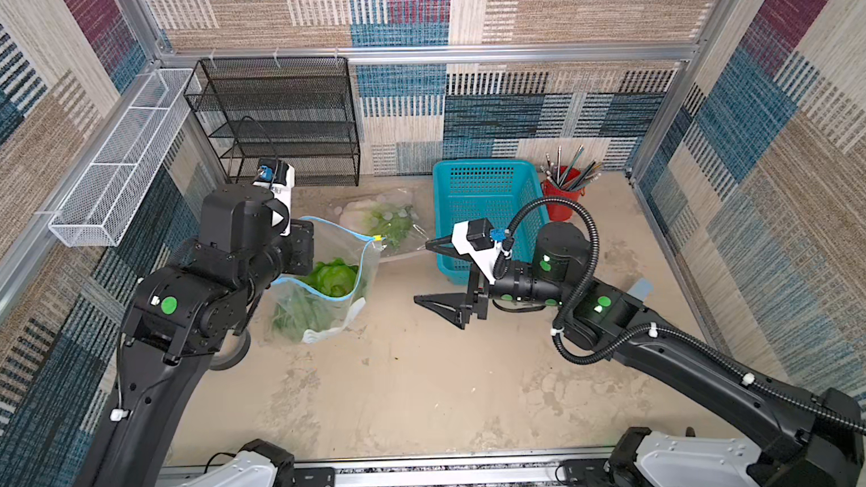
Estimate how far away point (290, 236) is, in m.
0.542
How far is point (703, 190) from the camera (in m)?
0.985
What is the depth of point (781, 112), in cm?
76.4
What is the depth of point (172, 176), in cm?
102.1
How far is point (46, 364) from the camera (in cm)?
66.6
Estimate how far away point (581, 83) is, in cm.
105.7
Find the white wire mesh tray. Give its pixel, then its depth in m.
(139, 142), 0.829 m
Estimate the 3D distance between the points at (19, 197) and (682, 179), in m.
1.309
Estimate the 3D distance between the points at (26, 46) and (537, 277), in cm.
80.7
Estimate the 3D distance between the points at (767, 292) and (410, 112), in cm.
84.7
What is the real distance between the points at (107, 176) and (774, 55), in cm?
121.3
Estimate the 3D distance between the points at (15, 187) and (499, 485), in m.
0.900
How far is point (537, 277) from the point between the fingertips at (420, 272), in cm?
16.5
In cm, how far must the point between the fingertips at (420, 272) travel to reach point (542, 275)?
17.5
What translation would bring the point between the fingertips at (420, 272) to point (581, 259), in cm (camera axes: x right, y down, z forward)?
18.5, -3.0, -12.7
